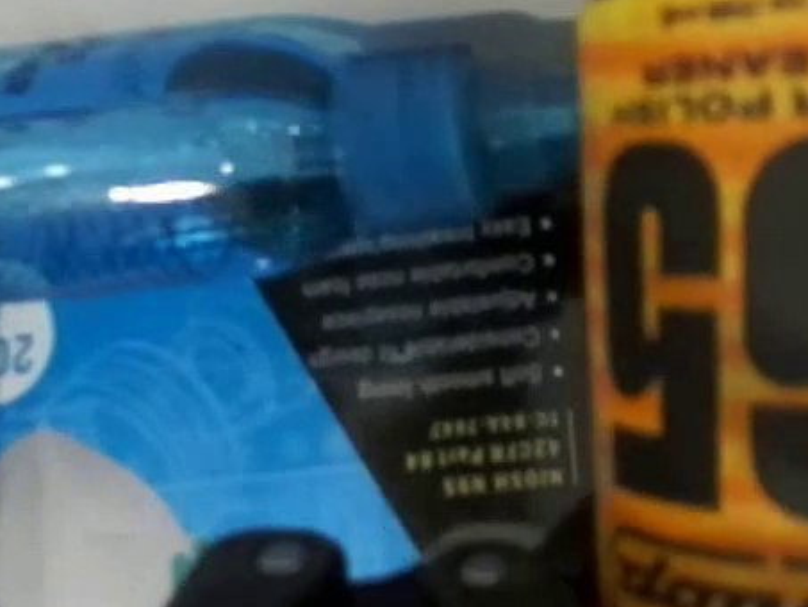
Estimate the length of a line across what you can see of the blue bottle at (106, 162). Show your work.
Real span ≈ 3.1 cm
Edge pixels: (93, 40), (121, 288)
Span in the image = √((121 − 93)² + (288 − 40)²) = 250 px
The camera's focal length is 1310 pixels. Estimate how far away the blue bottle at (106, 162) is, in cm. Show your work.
Depth = focal length × real span ÷ span in the image = 1310 × 3.1 ÷ 250 = 16.2 cm
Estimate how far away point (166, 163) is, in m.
0.157
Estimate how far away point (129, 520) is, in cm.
19.8
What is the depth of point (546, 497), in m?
0.184
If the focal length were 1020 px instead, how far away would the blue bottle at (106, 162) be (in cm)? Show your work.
Depth = focal length × real span ÷ span in the image = 1020 × 3.1 ÷ 250 = 12.6 cm
